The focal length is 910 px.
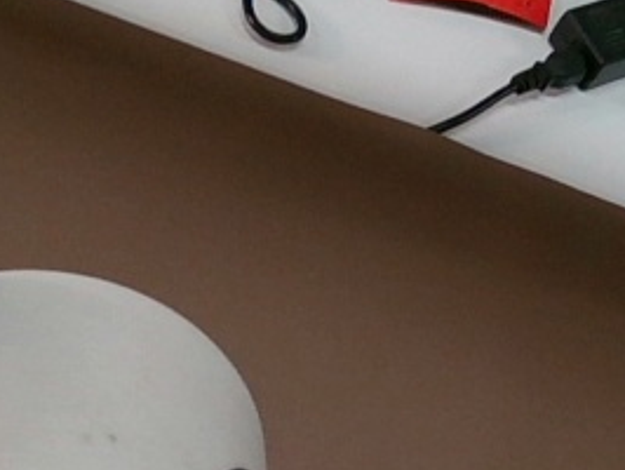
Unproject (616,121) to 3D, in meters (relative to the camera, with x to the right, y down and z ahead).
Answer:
(0.196, -0.073, 0.584)

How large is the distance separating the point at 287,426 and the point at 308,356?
1.52 inches

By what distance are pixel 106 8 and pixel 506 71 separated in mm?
248

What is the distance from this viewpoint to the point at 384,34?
57.5 cm

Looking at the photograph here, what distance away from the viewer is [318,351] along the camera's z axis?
46.1cm

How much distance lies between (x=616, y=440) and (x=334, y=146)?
22.2 centimetres

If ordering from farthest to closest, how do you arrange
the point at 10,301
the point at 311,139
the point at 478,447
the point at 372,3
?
the point at 372,3, the point at 311,139, the point at 478,447, the point at 10,301

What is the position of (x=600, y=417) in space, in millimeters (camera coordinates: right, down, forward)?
(153, 97, 476)

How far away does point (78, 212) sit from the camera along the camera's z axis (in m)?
0.47

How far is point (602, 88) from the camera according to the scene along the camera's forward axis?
59.3 centimetres

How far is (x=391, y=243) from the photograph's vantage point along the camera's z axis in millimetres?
498

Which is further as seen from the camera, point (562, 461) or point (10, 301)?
point (562, 461)

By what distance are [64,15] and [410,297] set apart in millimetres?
251

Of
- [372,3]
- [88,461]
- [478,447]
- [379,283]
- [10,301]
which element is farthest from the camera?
[372,3]

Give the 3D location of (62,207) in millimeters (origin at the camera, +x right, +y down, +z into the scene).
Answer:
(-127, -13, 468)

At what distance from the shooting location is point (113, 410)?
14.0cm

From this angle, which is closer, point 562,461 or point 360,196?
point 562,461

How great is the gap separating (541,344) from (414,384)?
78 mm

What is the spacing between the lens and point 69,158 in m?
0.48

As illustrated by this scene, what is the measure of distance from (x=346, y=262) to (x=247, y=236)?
0.05m

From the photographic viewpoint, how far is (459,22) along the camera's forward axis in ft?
1.94

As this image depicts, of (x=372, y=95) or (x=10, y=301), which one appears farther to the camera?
(x=372, y=95)

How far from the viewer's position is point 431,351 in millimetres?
474
